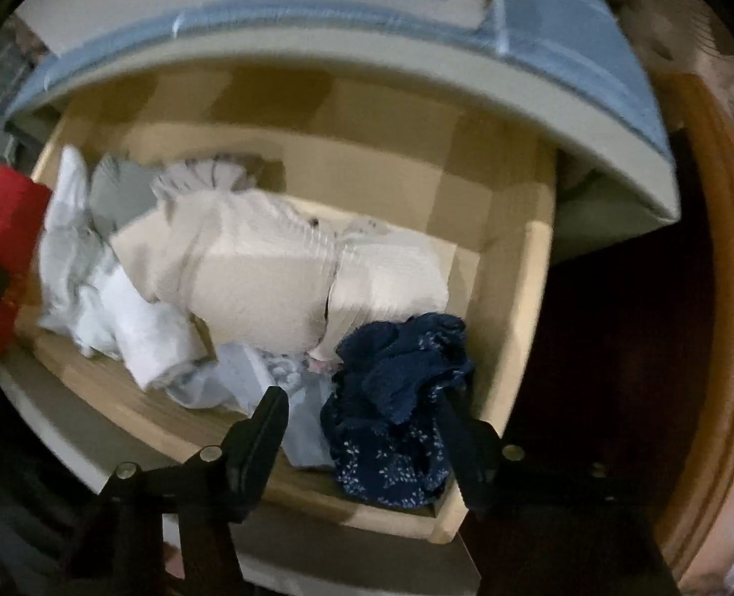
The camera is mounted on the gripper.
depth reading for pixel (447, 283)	20.7 cm.
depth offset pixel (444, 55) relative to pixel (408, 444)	-4.3 cm.
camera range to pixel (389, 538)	11.8 cm.
